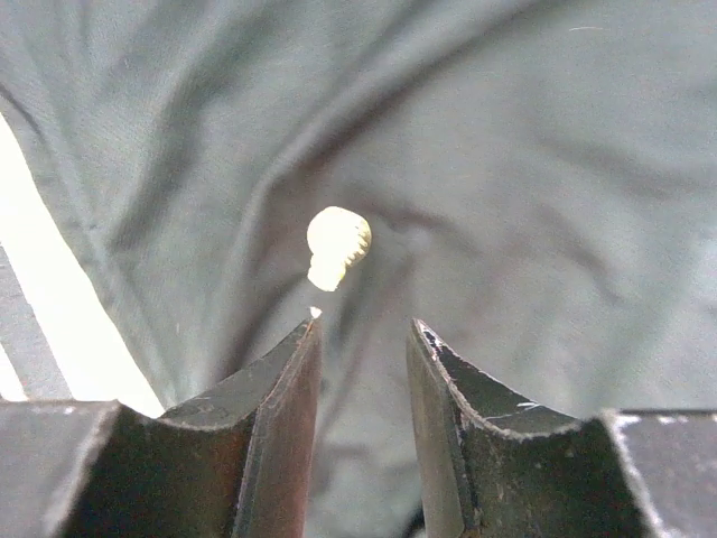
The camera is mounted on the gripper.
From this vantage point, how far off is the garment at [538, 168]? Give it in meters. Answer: 0.162
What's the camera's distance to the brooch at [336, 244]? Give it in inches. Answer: 6.8
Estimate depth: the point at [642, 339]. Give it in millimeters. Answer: 193
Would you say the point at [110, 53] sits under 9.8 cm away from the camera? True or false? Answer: False
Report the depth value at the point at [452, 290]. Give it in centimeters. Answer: 18.3
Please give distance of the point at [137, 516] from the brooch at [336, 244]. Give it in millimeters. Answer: 139
